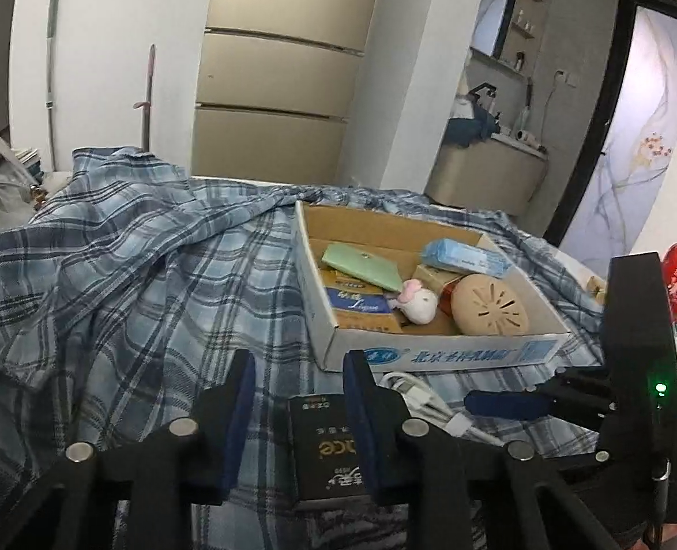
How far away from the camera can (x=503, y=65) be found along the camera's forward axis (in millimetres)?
1728

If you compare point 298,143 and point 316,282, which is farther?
point 298,143

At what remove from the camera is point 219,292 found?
26.8 centimetres

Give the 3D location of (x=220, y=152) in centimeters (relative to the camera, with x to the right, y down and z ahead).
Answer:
(-37.9, -40.2, 106.5)

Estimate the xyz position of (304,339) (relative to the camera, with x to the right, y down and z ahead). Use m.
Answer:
(-0.023, 0.046, 0.245)

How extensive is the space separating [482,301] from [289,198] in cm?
25.1

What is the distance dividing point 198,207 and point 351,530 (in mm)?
339

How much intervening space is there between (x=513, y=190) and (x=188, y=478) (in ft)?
6.64

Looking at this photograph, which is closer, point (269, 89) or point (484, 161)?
point (269, 89)

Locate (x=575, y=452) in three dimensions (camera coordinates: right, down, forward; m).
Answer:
(0.197, 0.142, 0.214)

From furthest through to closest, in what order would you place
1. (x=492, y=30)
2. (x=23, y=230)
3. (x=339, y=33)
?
1. (x=492, y=30)
2. (x=339, y=33)
3. (x=23, y=230)

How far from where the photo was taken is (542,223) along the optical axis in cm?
197.4

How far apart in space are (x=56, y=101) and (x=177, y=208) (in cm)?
144.9

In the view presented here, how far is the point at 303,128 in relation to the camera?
3.672 ft

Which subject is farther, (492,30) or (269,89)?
(492,30)

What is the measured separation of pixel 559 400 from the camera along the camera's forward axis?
0.17 m

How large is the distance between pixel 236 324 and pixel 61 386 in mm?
130

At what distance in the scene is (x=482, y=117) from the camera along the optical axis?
1390 mm

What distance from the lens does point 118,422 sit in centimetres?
15.2

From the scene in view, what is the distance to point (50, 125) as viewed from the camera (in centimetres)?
109.1

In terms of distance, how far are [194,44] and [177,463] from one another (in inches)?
63.34

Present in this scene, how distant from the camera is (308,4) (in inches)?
33.78

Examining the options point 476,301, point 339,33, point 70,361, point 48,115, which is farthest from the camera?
point 48,115
